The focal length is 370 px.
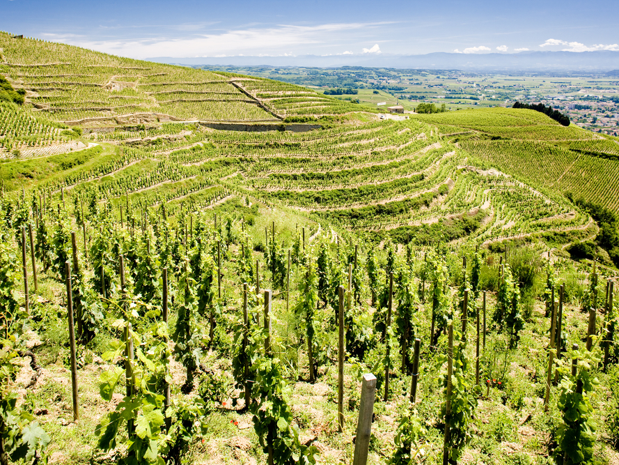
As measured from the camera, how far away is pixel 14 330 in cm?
712

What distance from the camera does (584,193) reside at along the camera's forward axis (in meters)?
58.0

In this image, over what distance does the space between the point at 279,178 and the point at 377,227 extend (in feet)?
43.4

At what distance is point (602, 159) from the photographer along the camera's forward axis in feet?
208

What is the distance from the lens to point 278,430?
5320mm

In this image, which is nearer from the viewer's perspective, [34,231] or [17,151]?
[34,231]

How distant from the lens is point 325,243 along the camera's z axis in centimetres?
1469

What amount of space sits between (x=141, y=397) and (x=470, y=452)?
633cm

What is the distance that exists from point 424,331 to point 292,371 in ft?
25.6

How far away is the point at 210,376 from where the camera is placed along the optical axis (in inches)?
338

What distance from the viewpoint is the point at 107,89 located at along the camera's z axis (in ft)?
192

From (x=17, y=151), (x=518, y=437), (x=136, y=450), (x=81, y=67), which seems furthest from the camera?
(x=81, y=67)

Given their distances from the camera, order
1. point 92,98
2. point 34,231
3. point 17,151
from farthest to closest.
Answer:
point 92,98
point 17,151
point 34,231

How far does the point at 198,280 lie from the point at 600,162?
76.0 metres

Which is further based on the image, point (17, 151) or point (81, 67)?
point (81, 67)

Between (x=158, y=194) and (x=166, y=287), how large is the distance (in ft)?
72.7

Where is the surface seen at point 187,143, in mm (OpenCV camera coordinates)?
(-14987, -10881, 45283)

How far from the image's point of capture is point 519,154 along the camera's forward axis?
6911 cm

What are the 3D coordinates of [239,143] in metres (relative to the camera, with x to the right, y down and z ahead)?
(-9.17, -11.66, 48.41)

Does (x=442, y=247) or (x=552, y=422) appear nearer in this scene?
(x=552, y=422)

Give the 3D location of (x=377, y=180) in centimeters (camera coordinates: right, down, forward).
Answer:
(789, -603, 4213)

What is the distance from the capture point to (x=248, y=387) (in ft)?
23.9

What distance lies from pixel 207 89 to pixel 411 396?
68824 mm
